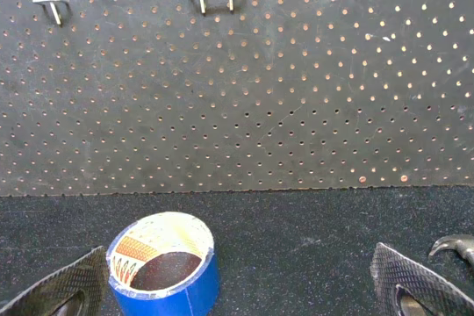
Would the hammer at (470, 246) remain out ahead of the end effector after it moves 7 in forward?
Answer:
no
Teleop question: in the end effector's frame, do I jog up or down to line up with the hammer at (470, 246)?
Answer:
down
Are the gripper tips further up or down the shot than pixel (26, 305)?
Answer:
up
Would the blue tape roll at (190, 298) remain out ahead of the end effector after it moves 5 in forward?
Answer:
no
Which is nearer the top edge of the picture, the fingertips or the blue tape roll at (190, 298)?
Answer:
the fingertips
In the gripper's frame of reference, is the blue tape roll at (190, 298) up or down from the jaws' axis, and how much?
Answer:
0.121 m down
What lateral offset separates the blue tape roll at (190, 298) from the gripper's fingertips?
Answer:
0.039 m to the left
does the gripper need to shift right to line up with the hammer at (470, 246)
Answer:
yes
